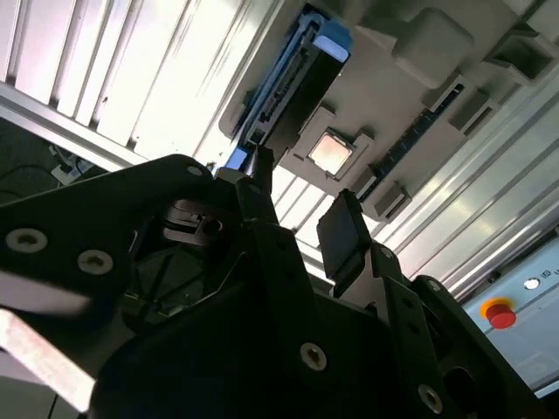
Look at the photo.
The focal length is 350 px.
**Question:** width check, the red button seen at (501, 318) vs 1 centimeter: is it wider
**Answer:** yes

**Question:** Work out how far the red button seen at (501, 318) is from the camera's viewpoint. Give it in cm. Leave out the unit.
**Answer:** 39.8

